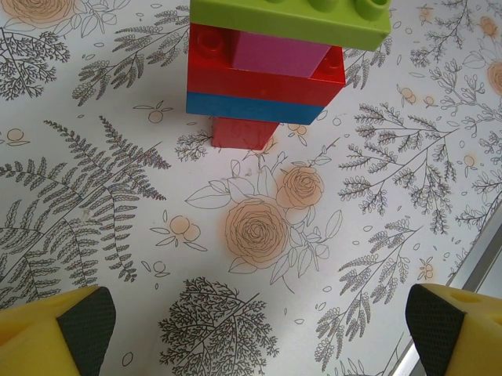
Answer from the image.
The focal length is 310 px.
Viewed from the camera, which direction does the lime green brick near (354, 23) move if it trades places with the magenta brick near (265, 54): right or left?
left
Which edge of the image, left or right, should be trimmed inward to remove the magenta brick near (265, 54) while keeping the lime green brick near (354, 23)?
left
